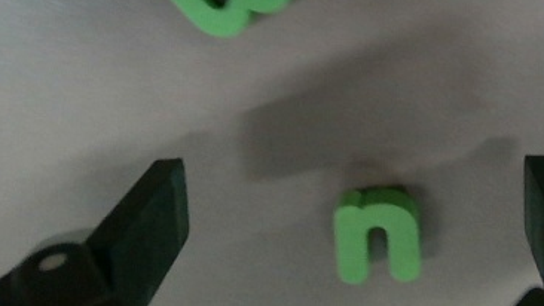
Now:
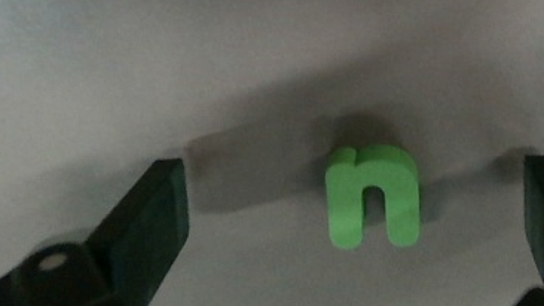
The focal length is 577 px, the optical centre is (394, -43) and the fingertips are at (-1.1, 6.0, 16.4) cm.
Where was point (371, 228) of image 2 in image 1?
[376, 265]
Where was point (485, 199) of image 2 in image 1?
[479, 238]
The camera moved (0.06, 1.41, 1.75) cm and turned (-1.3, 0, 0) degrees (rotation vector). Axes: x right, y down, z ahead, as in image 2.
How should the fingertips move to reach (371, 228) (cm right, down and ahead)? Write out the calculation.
Match in image 1: (376, 265)
Lens distortion: small, but the shift is too small to rely on once the turn is undone
Estimated depth ≈ 15.1 cm
Right of the camera = (x − centre x) × depth ÷ focal length = (371 − 394) × 15.1 ÷ 577 = -0.6 cm
Down from the camera = (y − centre y) × depth ÷ focal length = (228 − (-43)) × 15.1 ÷ 577 = 7.1 cm
Offset = (right, down, depth) − fingertips = (-0.6, 7.1, 15.1) − (-1.1, 6.0, 16.4) = (0.5, 1.1, -1.3) cm
Is that point where the fingertips would close? maybe
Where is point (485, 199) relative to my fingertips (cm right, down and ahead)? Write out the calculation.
Match in image 1: (479, 238)
Lens distortion: small
Corrected for the turn = (479, 238) rotated by (1.3, 0, 0) degrees = (478, 222)
Shift in y = 222 − 199 = 23 px
Pixels from centre = 222 − (-43) = 265 px
Depth = (focal length × move down − pixels from centre × move ahead) ÷ shift = (577 × 1.41 − 265 × 1.75) ÷ 23 = (813.57 − 463.75) ÷ 23 = 349.82 ÷ 23 = 15.2 cm
Right of the camera = (x − centre x) × depth ÷ focal length = (485 − 394) × 15.2 ÷ 577 = 2.4 cm
Down from the camera = (y − centre y) × depth ÷ focal length = (199 − (-43)) × 15.2 ÷ 577 = 6.4 cm
Offset = (right, down, depth) − fingertips = (2.4, 6.4, 15.2) − (-1.1, 6.0, 16.4) = (3.5, 0.4, -1.2) cm
Is that point where the fingertips would close? maybe
